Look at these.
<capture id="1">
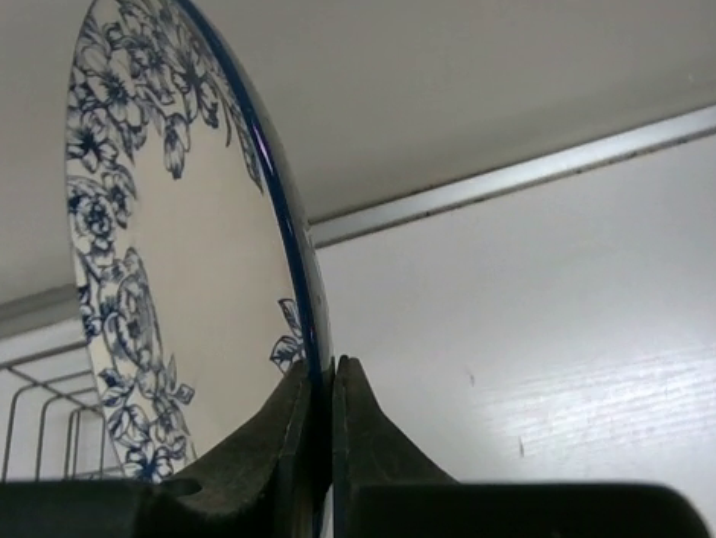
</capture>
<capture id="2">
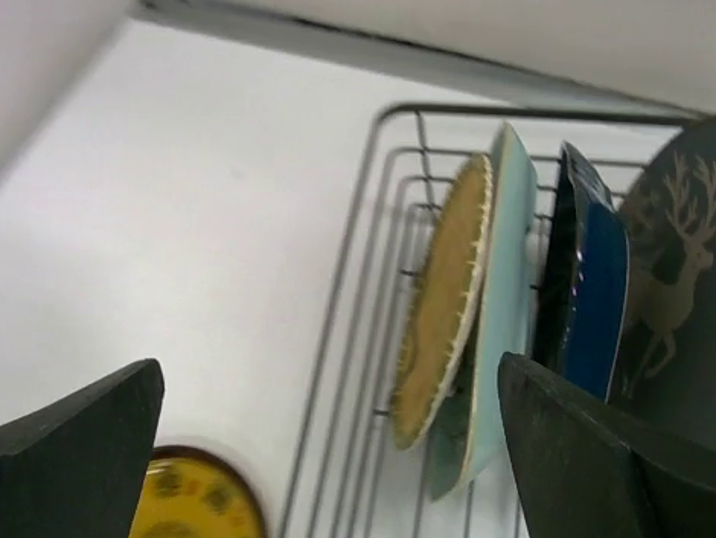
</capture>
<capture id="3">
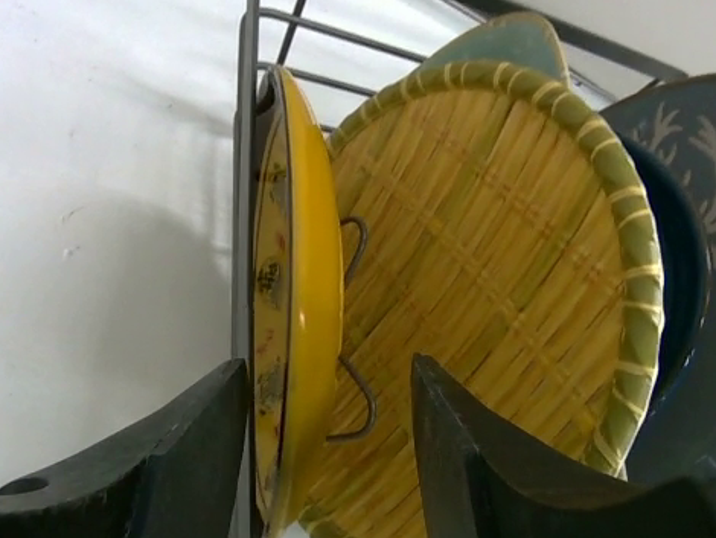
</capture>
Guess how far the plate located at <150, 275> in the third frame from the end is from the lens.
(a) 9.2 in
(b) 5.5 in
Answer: a
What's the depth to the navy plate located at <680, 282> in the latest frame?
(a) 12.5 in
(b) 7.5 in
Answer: b
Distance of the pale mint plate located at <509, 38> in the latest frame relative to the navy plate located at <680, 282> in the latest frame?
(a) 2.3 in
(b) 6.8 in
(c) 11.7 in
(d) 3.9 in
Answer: d
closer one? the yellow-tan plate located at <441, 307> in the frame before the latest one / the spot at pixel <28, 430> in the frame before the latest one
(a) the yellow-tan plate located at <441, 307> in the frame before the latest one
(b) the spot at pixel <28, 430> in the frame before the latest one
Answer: b
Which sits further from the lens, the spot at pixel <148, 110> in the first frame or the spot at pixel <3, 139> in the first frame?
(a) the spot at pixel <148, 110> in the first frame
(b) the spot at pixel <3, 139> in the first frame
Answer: b
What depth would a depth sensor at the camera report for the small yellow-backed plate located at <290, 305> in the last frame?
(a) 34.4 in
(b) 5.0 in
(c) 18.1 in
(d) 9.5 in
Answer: b
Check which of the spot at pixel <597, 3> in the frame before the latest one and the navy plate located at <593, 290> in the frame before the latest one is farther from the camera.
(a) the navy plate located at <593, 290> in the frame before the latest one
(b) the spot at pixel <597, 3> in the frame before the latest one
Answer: b
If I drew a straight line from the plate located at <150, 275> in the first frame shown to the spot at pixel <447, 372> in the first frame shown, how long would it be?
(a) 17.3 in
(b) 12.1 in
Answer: b
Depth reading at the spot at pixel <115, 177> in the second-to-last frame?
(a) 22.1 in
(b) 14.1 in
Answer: a
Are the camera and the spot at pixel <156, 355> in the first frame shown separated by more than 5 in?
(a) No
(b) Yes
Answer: b
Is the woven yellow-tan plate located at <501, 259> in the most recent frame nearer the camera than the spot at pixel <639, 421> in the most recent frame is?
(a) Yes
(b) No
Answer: b
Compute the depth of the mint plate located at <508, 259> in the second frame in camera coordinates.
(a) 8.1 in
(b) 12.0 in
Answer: b
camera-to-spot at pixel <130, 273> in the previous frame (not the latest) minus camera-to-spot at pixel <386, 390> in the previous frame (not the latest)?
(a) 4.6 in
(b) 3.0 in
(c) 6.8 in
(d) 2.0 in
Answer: b
